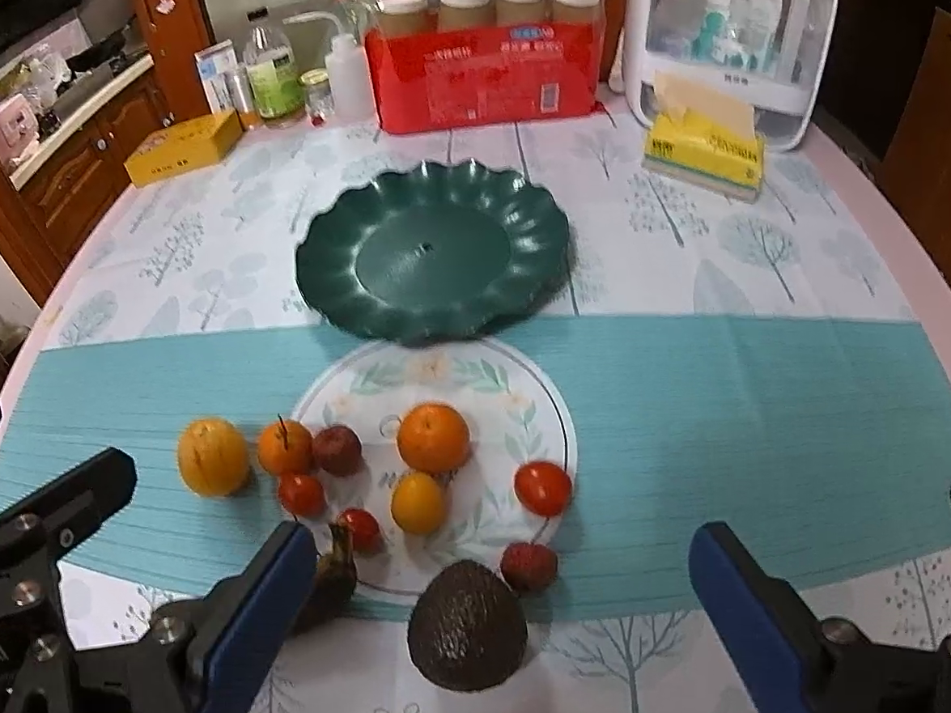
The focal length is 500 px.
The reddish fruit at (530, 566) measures 3.1 cm across.
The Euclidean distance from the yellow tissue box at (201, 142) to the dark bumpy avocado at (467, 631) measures 71.0 cm.
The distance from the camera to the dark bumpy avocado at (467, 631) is 21.1 cm.
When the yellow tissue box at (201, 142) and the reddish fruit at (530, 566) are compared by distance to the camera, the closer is the reddish fruit.
